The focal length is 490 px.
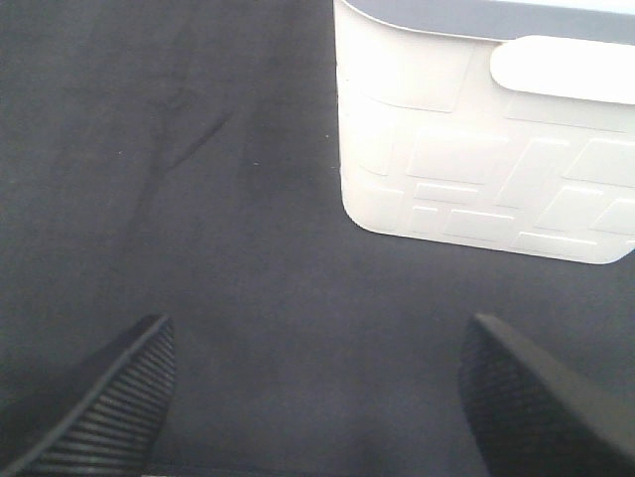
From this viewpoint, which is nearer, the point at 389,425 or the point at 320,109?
the point at 389,425

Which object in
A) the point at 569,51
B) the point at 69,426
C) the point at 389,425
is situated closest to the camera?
the point at 69,426

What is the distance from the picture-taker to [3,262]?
356 mm

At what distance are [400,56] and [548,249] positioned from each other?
200mm

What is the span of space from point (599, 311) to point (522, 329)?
5.6 centimetres

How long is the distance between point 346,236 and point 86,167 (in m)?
0.217

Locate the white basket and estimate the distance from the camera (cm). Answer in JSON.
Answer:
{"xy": [466, 160], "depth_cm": 27.5}

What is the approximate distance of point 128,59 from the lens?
18.63 inches

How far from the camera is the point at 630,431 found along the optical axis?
71 mm

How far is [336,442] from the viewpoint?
11.56 inches

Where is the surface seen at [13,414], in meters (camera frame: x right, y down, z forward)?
(-0.045, 0.029, 0.074)

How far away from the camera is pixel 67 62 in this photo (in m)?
0.470

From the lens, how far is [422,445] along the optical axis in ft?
0.961

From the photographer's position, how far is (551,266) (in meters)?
0.355

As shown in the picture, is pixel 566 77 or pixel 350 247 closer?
pixel 566 77

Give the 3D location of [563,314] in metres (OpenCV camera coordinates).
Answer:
(0.165, 0.062, 0.336)

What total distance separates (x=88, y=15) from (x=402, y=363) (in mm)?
455

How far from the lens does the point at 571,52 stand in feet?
0.640
